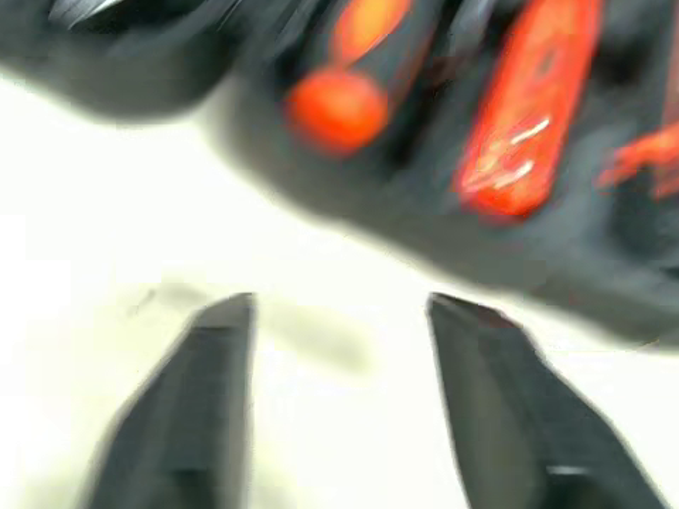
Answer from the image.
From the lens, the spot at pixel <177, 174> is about five inches away.
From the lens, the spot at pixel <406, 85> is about five inches away.
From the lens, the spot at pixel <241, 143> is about five inches away.
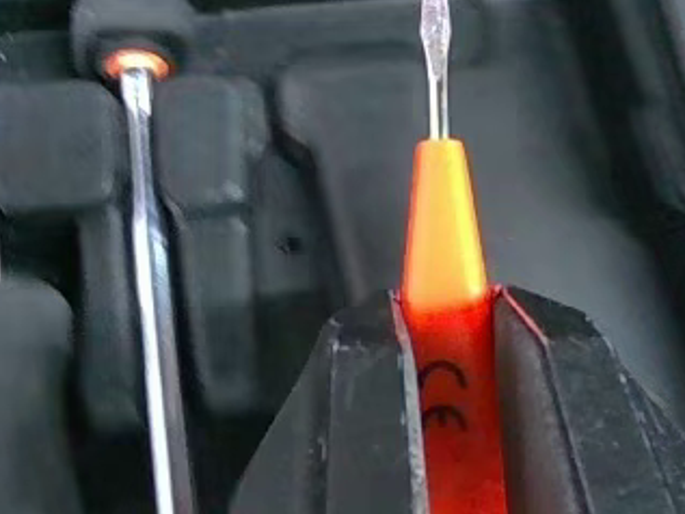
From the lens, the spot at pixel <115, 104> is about five inches away.
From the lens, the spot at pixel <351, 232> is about five inches away.
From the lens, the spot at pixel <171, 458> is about four inches away.
